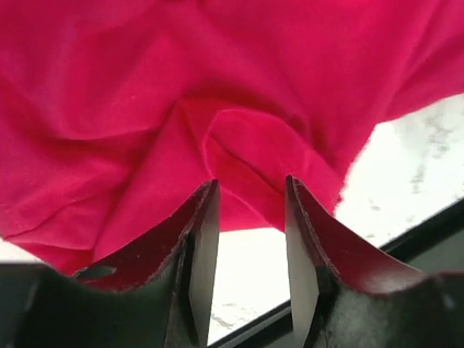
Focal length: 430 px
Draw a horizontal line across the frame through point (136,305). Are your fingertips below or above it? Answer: In the frame, the fingertips are above point (136,305).
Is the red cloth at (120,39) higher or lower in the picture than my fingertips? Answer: The red cloth at (120,39) is higher in the picture.
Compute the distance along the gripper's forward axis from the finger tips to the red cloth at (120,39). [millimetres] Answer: Depth-wise, along the approach, the red cloth lies in front of the fingers by 65 mm.
